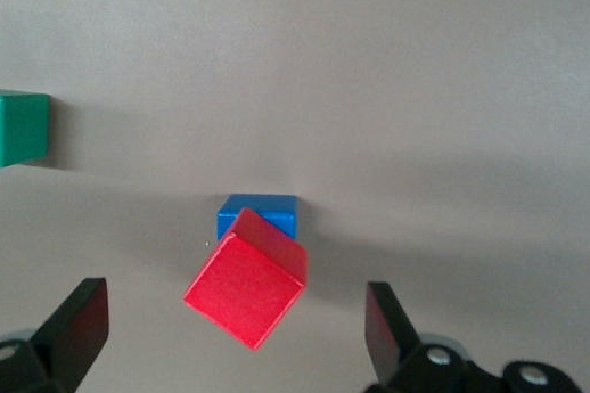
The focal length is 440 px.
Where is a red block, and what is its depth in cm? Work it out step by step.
Position in the image: (247, 289)
Endpoints: (218, 326), (284, 233)
Span in the image = sqrt((284 - 218)**2 + (326 - 233)**2) = 114 px
Physical span ~ 6.6 cm
Depth = focal length * physical span / span in the image = 440 * 6.6 / 114 = 25.5 cm
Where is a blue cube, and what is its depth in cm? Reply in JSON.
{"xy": [259, 212], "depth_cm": 28.4}
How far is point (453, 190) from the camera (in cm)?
31.0
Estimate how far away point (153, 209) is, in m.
0.335
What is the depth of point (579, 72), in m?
0.294
